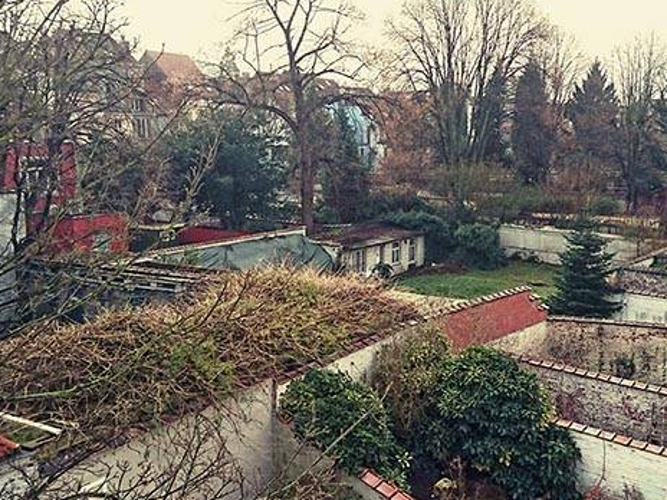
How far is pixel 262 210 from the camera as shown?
2693cm

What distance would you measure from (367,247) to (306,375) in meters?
16.2

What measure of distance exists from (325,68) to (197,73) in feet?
15.7

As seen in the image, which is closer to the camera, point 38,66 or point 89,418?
point 38,66

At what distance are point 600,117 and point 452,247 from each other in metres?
13.4

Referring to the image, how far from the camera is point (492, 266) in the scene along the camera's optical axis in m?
27.9

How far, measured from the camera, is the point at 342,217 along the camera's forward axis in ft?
100

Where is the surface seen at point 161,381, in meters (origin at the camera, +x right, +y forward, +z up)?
(-1.85, 8.44, -1.42)

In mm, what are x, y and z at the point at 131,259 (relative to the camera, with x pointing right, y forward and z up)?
(-1481, 5767, -69)

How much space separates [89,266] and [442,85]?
30554mm

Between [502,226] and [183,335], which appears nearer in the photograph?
[183,335]

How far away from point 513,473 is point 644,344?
18.2 feet

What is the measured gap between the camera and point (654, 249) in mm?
25172

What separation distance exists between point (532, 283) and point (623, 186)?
14.3 m

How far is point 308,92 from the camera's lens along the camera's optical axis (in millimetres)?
28625

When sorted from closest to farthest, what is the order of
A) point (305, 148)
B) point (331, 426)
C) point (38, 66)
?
point (38, 66) < point (331, 426) < point (305, 148)

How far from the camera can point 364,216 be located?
100 ft

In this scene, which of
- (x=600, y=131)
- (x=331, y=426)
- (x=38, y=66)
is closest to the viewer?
(x=38, y=66)

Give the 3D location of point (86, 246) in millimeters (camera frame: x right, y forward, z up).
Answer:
(-2380, 7601, 34)

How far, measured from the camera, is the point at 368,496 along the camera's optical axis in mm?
8349

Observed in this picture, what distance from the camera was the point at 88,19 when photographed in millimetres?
7256

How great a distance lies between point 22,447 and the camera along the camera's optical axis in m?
6.62

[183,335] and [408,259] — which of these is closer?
[183,335]
